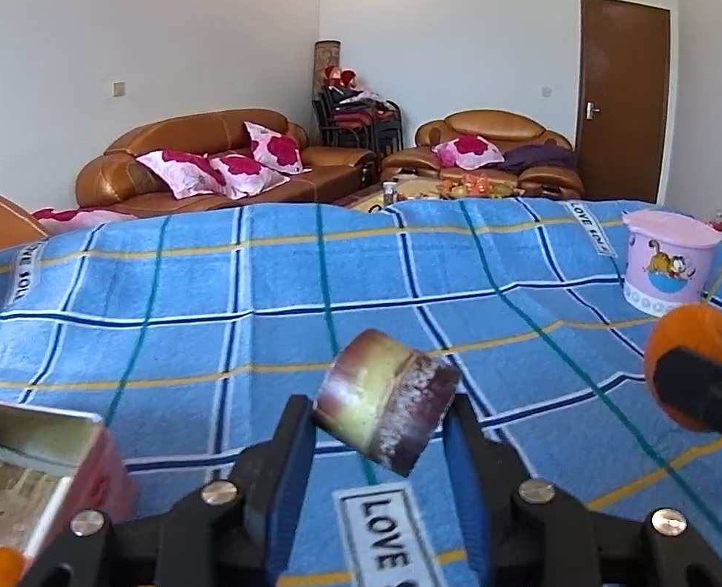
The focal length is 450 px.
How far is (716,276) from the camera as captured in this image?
0.37 meters

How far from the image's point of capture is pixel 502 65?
11.958 ft

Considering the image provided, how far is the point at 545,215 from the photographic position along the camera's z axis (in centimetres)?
46.2

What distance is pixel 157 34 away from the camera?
93.79 inches

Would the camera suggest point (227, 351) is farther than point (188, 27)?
No

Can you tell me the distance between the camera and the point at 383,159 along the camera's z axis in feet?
11.50

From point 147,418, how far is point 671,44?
183.74 inches

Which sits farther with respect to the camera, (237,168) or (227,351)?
(237,168)

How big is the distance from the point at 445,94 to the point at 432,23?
0.74 metres

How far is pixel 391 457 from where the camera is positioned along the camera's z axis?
106mm

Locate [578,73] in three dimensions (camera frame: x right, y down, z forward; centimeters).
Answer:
(197.8, -203.2, 342.7)

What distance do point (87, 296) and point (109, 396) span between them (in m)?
0.12

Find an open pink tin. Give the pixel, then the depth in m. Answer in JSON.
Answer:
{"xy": [90, 453], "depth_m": 0.161}

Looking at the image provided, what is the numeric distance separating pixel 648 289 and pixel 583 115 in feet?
13.15

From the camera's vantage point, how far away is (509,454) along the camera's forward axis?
0.291ft

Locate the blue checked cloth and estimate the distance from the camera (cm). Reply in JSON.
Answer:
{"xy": [245, 306], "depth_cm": 36.8}

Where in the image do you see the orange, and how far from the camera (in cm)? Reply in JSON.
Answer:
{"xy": [710, 330], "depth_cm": 11.3}

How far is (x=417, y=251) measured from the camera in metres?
0.42

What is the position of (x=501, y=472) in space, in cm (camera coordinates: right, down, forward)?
(2.8, 3.6, 8.3)

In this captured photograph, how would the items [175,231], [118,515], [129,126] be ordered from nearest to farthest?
[118,515] → [175,231] → [129,126]
